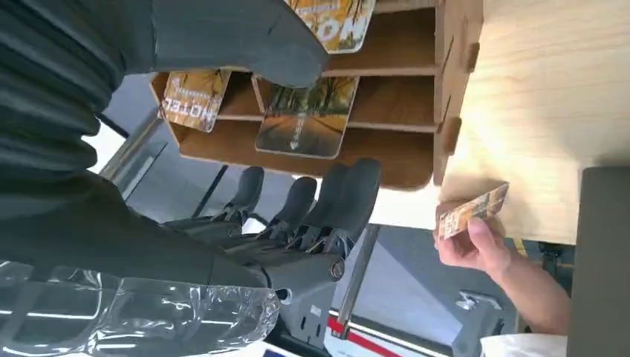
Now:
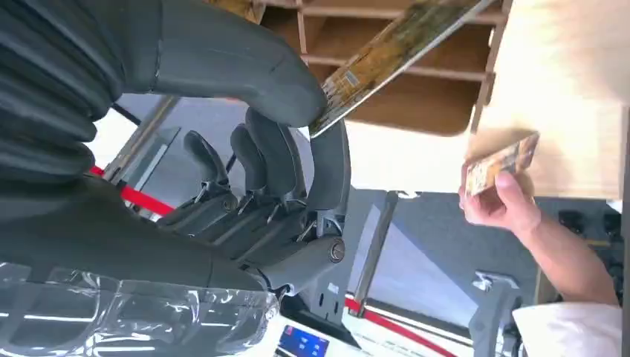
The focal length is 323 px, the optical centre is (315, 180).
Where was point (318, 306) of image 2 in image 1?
[299, 330]
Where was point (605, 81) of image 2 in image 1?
[561, 145]
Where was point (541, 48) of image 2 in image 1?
[504, 113]
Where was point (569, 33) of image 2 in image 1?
[527, 103]
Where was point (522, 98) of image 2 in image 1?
[489, 153]
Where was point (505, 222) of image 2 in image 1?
[478, 263]
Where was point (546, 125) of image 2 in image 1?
[513, 176]
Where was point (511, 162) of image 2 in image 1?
[482, 209]
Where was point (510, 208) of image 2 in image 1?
[481, 251]
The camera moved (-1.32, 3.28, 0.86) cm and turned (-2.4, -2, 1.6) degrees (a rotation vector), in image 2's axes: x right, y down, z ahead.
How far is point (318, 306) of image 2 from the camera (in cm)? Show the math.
In image 1: (299, 330)
Lens distortion: small
Without the rotation = (299, 330) rotated by (2.4, 2, -1.6) degrees = (314, 314)
Disparity in y = 314 − 306 = 8 px, too small to triangulate
Depth by eye ≈ 130.1 cm
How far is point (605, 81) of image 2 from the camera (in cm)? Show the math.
In image 1: (561, 145)
Lens distortion: small
Without the rotation = (561, 145) rotated by (2.4, 2, -1.6) degrees = (580, 123)
Disparity in y = 123 − 81 = 42 px
Pixels from centre = 123 − 180 = -57 px
Depth = (focal length × move down − pixels from centre × move ahead) / disparity = (323 × 3.28 − (-57) × 0.86) / 42 = (1059.44 − (-49.02)) / 42 = 1108.46 / 42 = 26.4 cm
